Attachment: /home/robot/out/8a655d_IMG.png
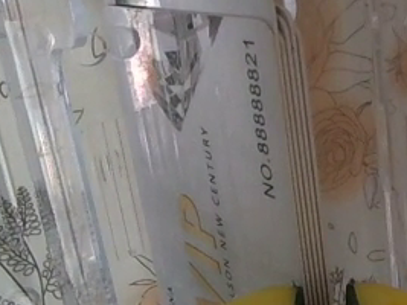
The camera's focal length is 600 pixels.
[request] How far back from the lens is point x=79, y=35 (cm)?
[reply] 14 centimetres.
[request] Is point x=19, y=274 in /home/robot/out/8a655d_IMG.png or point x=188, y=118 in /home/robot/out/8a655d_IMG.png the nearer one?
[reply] Point x=188, y=118 in /home/robot/out/8a655d_IMG.png.
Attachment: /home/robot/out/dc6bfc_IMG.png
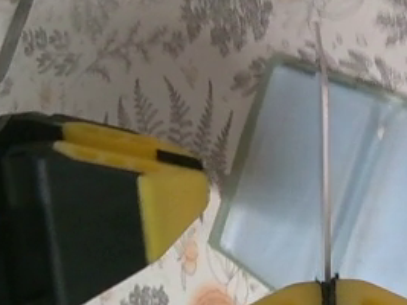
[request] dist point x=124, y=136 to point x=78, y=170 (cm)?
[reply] 6 centimetres.
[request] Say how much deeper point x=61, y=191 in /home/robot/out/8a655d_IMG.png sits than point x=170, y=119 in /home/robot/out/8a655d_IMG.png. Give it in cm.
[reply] 4 centimetres.
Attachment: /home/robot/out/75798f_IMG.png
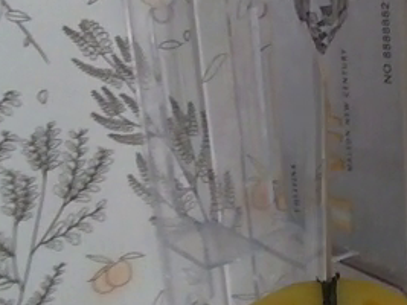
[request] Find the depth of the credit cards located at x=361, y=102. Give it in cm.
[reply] 17 centimetres.
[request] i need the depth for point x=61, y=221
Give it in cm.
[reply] 21 centimetres.
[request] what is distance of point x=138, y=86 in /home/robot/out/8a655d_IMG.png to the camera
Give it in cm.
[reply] 15 centimetres.
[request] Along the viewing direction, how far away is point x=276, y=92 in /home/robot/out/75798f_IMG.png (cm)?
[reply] 20 centimetres.
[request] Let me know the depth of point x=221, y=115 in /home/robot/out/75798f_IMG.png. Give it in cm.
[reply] 22 centimetres.
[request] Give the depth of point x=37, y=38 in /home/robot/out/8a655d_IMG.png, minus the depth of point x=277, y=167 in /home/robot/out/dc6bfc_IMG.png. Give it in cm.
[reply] -14 centimetres.
